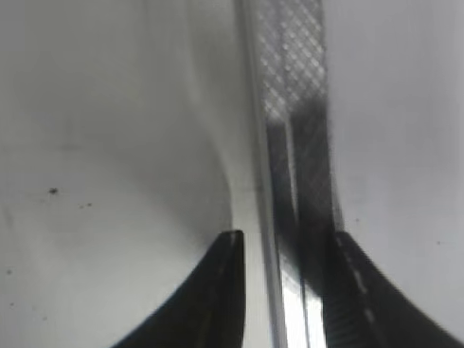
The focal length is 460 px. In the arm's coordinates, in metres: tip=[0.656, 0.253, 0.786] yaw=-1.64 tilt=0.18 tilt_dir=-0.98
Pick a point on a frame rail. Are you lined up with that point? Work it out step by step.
Frame rail: at (291, 72)
Going straight down, the gripper lands at: (277, 278)
Offset right in the image ≈ 0.002 m
Offset up in the image ≈ 0.052 m
Image right, in the arm's axes = (cos(yaw), sin(yaw)) = (cos(-1.64), sin(-1.64)) = (-0.069, -0.998)
Image up, in the arm's axes = (-sin(yaw), cos(yaw)) = (0.998, -0.069)
Move = offset right × image right + offset up × image up = 0.002 × (-0.069, -0.998) + 0.052 × (0.998, -0.069) = (0.052, -0.006) m
New position = tip + move = (0.656, 0.253) + (0.052, -0.006) = (0.708, 0.247) m
Length of the move = √(0.052² + (-0.006)²) = 0.052 m
Lined up (within 0.02 m)? 0.052 ≥ 0.02, so no
